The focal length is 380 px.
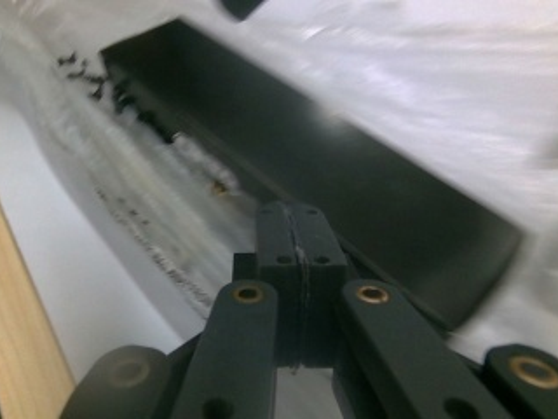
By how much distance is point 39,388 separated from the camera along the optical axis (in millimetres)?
154

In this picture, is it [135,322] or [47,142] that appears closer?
[135,322]

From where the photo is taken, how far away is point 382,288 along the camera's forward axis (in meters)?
0.073

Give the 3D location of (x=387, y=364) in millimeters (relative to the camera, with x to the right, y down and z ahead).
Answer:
(15, 22, 54)

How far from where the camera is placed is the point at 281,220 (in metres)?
0.093

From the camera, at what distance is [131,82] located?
0.587ft

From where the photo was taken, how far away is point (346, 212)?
116 millimetres

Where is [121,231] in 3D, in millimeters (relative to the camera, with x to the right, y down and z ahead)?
(-80, 11, 186)

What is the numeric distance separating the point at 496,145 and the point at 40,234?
10.27 inches

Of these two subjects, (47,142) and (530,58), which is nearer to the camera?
(47,142)

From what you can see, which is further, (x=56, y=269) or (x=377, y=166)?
(x=56, y=269)

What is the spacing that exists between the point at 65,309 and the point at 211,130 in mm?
104

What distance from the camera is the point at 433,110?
25.3 centimetres

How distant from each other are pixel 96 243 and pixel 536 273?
21.3 cm

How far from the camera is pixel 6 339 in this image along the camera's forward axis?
166 mm

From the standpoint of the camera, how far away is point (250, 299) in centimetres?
6.8

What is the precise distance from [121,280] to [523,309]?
182 millimetres
